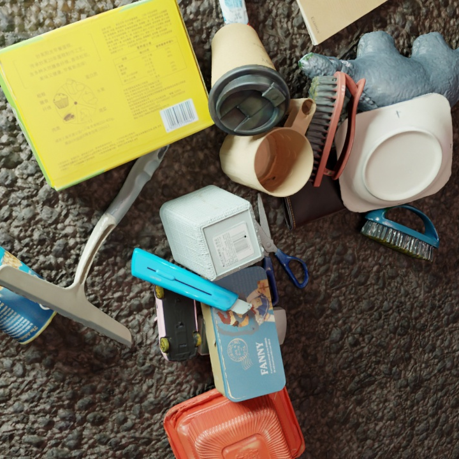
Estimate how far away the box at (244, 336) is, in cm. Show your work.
Edge pixels: (231, 274), (253, 398)
Real span parallel to the image plane ≈ 16.8 cm
Apparent span = √((253 − 231)² + (398 − 274)²) = 126 px
Focal length ≈ 580 px
Depth = focal length × real span / apparent span = 580 × 16.8 / 126 = 77.3 cm
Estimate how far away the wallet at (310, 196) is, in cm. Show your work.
Edge pixels: (335, 149), (290, 228)
Real span parallel to the image plane ≈ 13.0 cm
Apparent span = √((335 − 290)² + (228 − 149)²) = 91 px
Depth = focal length × real span / apparent span = 580 × 13.0 / 91 = 82.9 cm
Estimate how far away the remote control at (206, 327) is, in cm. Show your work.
Edge pixels: (201, 329), (287, 329)
Real span parallel to the image plane ≈ 12.2 cm
Apparent span = 287 − 201 = 86 px
Depth = focal length × real span / apparent span = 580 × 12.2 / 86 = 82.3 cm
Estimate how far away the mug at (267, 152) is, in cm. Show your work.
Edge pixels: (291, 99), (290, 195)
Real span parallel to the image plane ≈ 12.2 cm
Apparent span = √((291 − 290)² + (195 − 99)²) = 96 px
Depth = focal length × real span / apparent span = 580 × 12.2 / 96 = 73.7 cm
